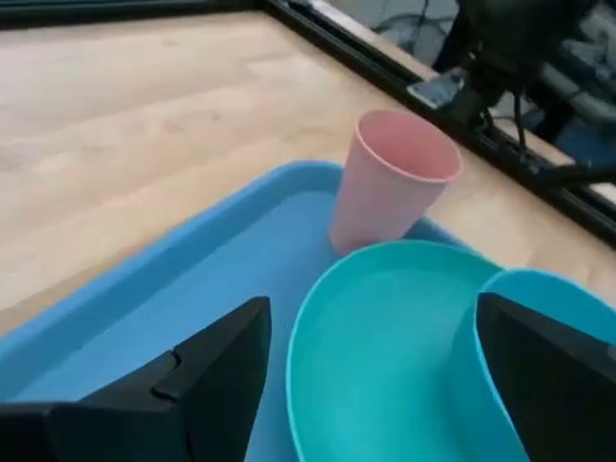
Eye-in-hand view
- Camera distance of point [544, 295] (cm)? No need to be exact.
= 28
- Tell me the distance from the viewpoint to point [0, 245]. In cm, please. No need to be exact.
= 27
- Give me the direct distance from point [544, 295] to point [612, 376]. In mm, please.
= 247
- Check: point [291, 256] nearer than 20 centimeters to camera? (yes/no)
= no
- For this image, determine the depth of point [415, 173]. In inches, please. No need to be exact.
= 13
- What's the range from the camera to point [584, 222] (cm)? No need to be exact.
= 49
